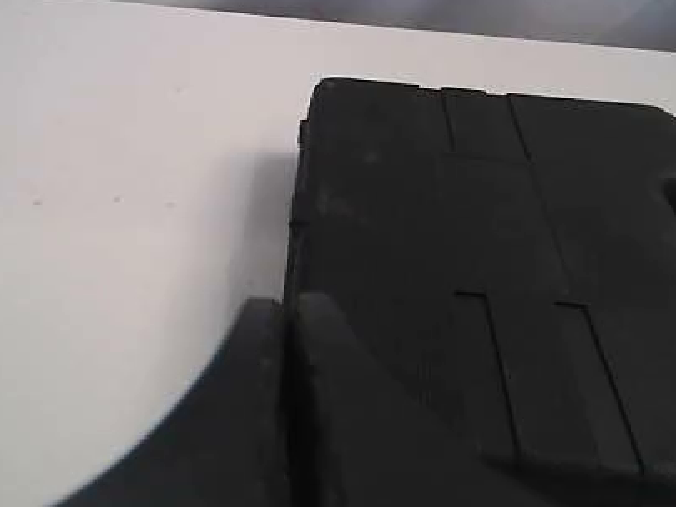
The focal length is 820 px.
fingertips—the case at [534, 289] distance? Use a full sentence. The separation between the fingertips and the case at [534, 289] measures 0.221m.
